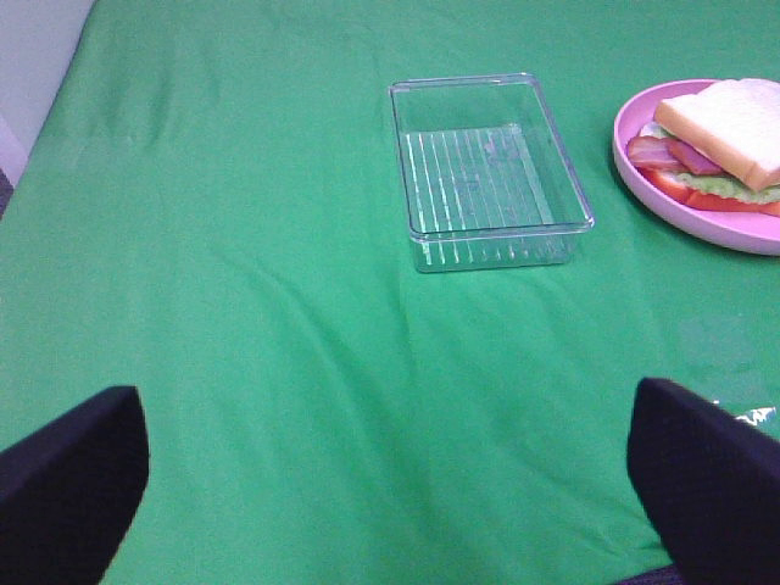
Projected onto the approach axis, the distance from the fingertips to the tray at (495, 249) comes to 0.33 m.
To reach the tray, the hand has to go right.
